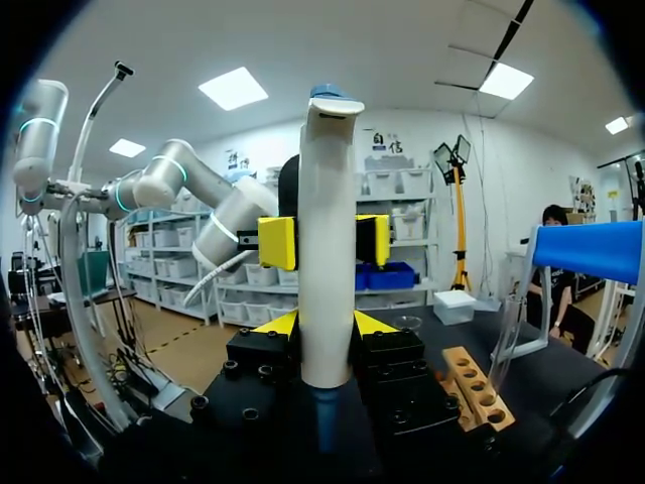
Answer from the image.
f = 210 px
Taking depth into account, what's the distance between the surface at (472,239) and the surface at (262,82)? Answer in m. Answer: 2.963 metres
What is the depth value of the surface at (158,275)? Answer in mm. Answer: 2369 millimetres
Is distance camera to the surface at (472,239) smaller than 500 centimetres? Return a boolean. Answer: true
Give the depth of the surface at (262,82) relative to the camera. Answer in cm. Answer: 175.0 centimetres
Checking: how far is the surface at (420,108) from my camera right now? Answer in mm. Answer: 2240 millimetres
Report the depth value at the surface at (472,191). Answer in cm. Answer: 213.2 centimetres
